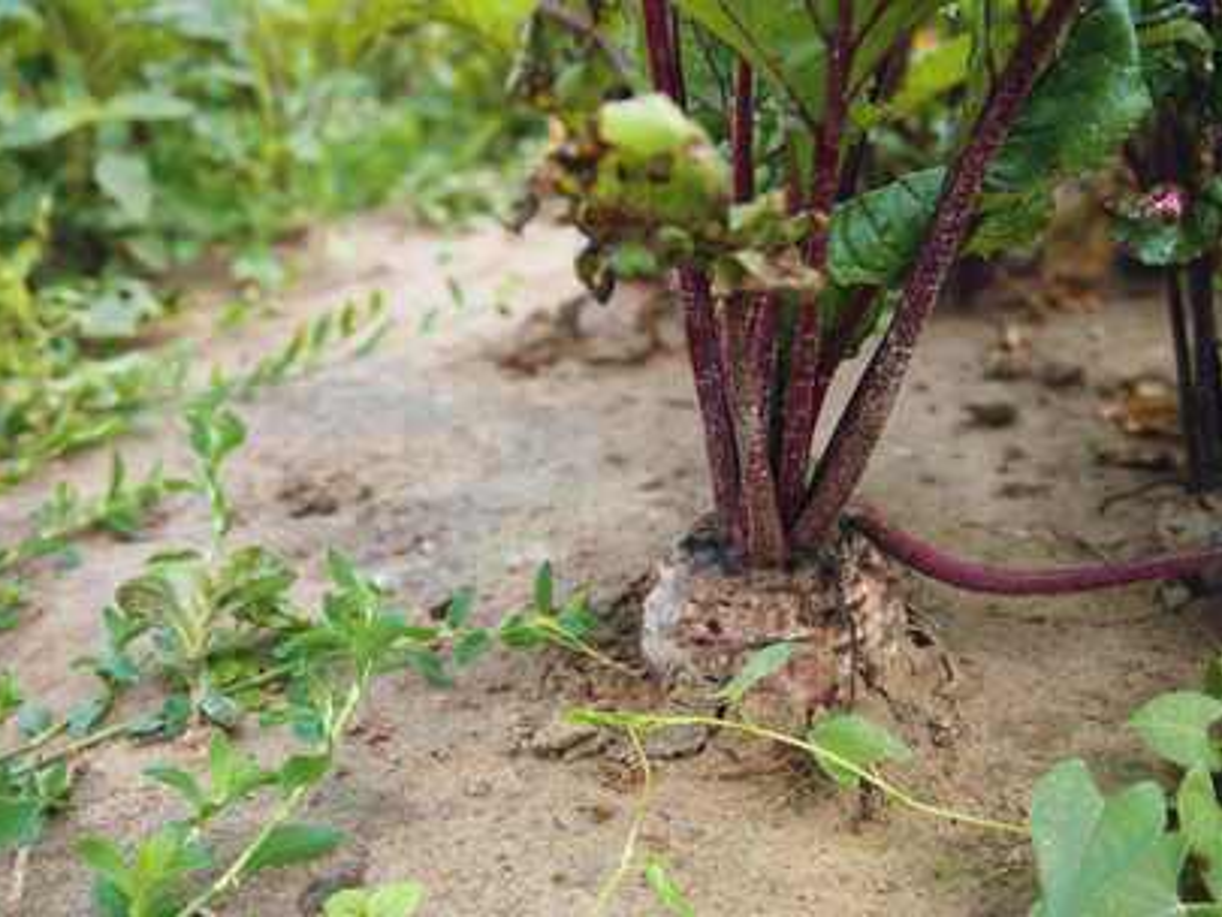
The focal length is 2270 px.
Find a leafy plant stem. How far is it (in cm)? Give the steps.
Position in the image: (816, 752)
Edge pixels: (580, 710), (1027, 831)
Apparent size = √((1027 − 580)² + (831 − 710)²) = 463 px
True size ≈ 12.5 cm
Depth = focal length × true size ÷ apparent size = 2270 × 12.5 ÷ 463 = 61.3 cm
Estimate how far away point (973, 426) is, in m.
0.86
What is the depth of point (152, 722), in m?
0.67
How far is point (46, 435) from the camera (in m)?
0.88
